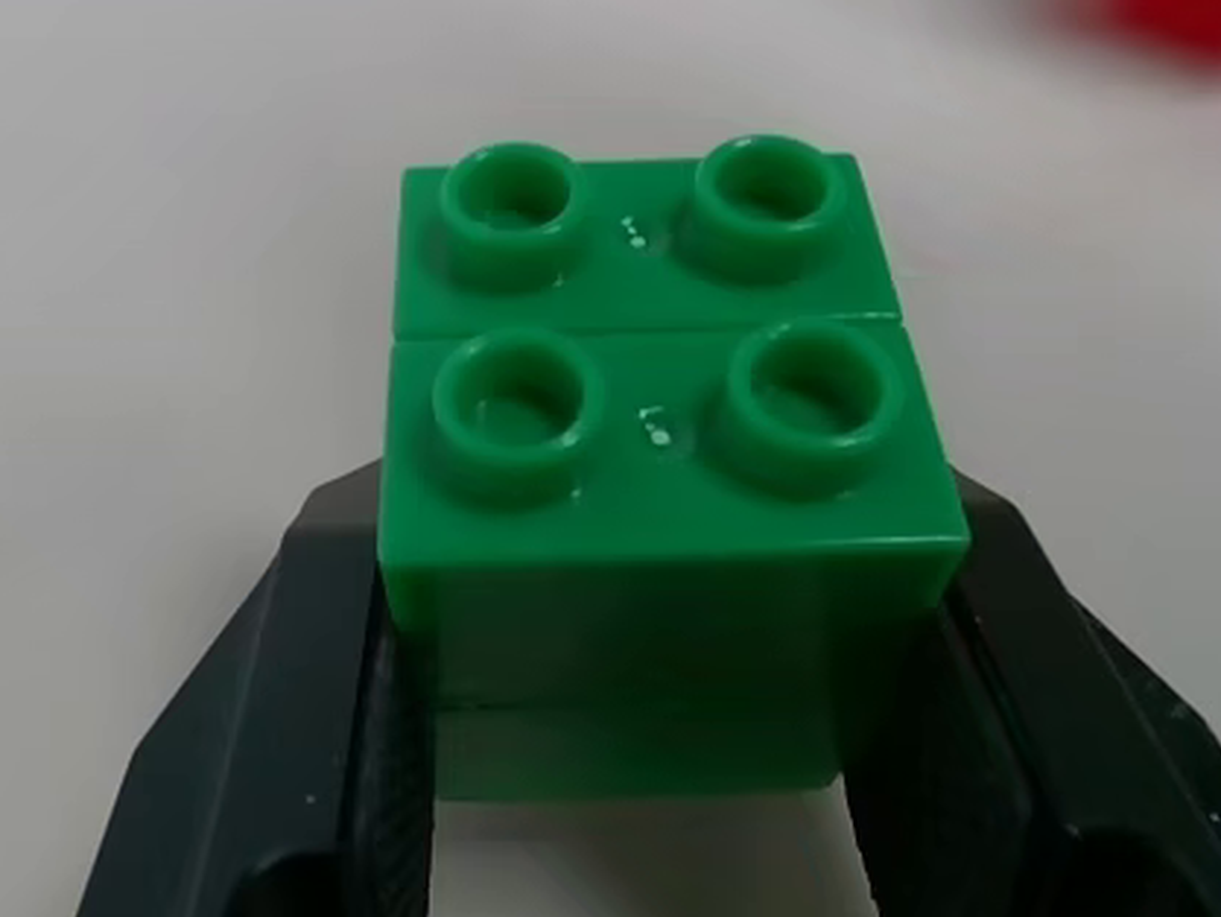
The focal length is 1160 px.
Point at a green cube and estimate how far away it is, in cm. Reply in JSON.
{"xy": [670, 500], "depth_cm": 6.9}
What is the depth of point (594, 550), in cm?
6.7
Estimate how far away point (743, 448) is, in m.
0.068
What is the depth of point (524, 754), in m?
0.087
